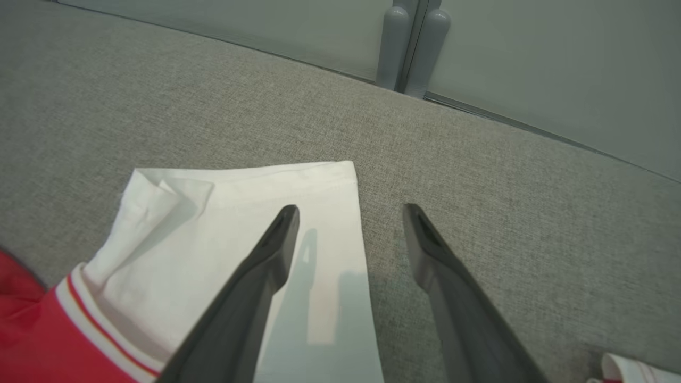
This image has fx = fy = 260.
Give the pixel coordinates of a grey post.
(426, 55)
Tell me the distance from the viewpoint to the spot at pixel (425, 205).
Around 0.138 m.
